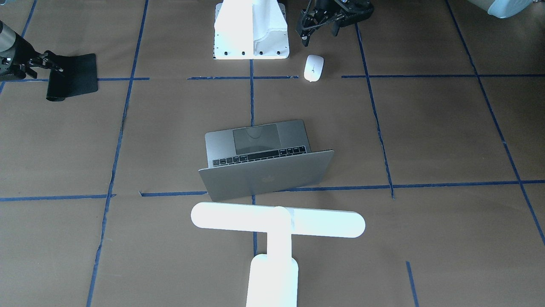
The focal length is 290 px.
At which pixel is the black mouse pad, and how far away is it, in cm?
(74, 75), 96.8 cm
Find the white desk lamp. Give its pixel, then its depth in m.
(273, 275), 0.423 m
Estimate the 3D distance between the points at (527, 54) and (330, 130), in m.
0.846
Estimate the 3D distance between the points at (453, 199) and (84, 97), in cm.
116.9
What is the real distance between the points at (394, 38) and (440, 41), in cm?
17.8
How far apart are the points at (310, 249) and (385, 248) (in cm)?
20.1
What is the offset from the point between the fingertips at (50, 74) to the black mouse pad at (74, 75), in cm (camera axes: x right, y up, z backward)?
4.0, 1.3, -5.2
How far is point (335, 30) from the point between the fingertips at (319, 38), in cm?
4.7
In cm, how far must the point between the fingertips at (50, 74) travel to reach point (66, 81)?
4.9
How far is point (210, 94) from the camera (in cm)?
96.4
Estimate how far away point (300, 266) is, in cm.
75.3
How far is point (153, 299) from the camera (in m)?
0.713
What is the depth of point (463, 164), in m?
0.903
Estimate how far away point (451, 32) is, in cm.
112.9
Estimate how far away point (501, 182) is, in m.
0.881
